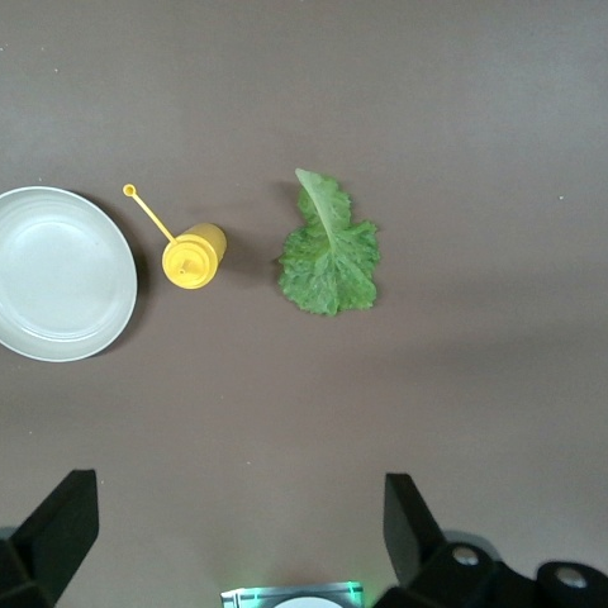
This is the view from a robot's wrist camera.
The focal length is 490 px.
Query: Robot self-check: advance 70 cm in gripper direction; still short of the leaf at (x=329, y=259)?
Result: no
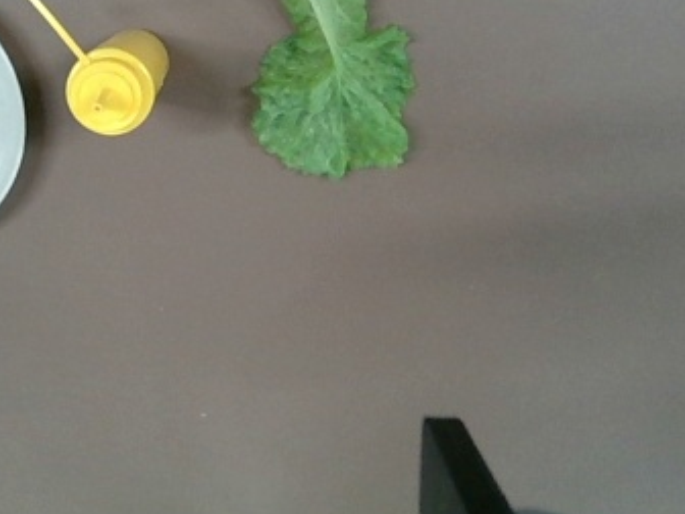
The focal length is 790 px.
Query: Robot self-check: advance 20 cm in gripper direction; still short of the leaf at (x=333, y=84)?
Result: yes
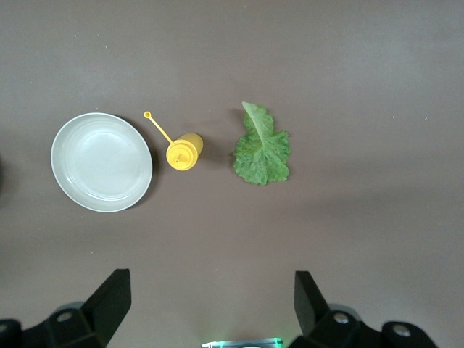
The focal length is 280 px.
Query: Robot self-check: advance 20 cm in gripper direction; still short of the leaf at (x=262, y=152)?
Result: yes
